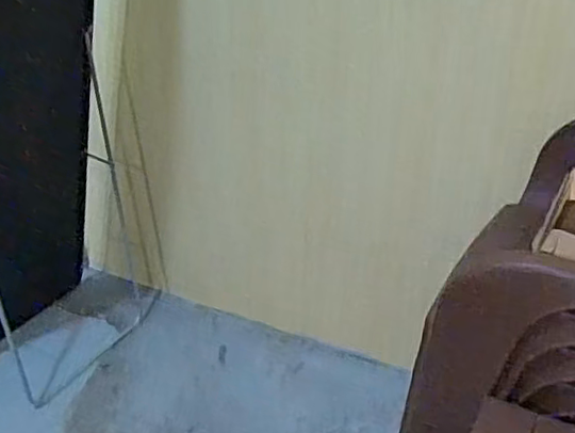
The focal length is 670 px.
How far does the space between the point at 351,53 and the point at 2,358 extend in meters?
1.11

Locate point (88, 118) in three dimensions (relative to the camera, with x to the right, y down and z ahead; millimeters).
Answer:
(-488, -240, 1622)

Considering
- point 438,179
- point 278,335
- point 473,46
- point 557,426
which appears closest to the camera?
point 557,426

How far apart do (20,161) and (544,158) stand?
1167 millimetres

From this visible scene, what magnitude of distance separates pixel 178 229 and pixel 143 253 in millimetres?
122

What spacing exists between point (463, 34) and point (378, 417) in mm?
832

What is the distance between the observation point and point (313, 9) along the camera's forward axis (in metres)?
1.43

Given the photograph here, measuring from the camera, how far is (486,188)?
4.536 ft

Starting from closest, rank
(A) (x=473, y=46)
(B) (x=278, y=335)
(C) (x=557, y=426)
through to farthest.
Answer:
1. (C) (x=557, y=426)
2. (A) (x=473, y=46)
3. (B) (x=278, y=335)

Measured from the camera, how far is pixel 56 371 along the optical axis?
160.7 centimetres

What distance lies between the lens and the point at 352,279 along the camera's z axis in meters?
1.59

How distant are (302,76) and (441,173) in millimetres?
380

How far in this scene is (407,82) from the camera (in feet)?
4.57

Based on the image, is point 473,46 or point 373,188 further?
point 373,188

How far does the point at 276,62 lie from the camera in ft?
5.08

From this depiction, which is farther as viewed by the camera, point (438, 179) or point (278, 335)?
point (278, 335)

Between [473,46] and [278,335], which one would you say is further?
[278,335]

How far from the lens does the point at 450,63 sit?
1339 mm

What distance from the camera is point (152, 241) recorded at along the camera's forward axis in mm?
1836

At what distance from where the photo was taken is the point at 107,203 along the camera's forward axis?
1.83 meters

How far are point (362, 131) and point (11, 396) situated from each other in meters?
1.01

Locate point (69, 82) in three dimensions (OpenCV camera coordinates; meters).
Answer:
(-0.511, -0.314, 1.545)

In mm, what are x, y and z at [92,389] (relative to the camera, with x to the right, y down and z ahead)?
(-464, 411, 1570)
